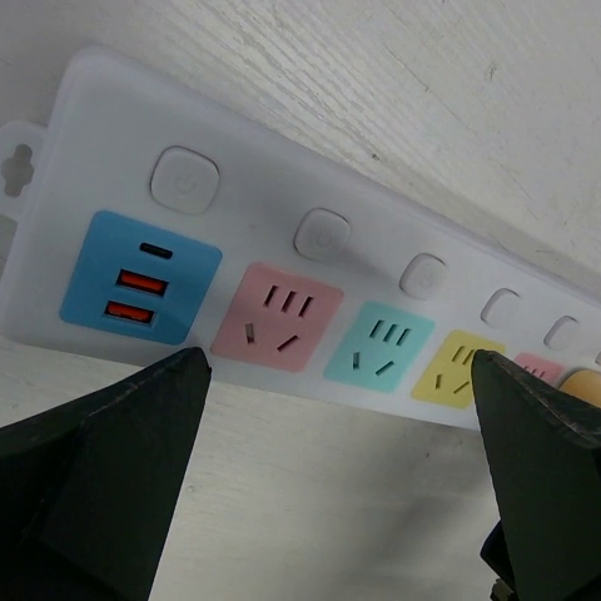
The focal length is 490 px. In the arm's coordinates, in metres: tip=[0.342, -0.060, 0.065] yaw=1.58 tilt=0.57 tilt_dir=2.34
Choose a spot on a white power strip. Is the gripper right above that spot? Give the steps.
White power strip: at (179, 226)
Spot straight below the gripper: (316, 331)
Gap right in the image: about -0.038 m
Gap up in the image: about 0.043 m
Image right, in the arm's axes = (cos(yaw), sin(yaw)) = (cos(1.58), sin(1.58)) = (-0.009, 1.000)
Image up, in the arm's axes = (-sin(yaw), cos(yaw)) = (-1.000, -0.009)
Move = gap right * image right + gap up * image up = -0.038 * (-0.009, 1.000) + 0.043 * (-1.000, -0.009) = (-0.043, -0.038) m
Target = tip + move = (0.342, -0.060) + (-0.043, -0.038) = (0.299, -0.098) m
Distance to move = sqrt((-0.043)^2 + (-0.038)^2) = 0.057 m
Lined up (within 0.02 m)? 0.057 >= 0.02, so no
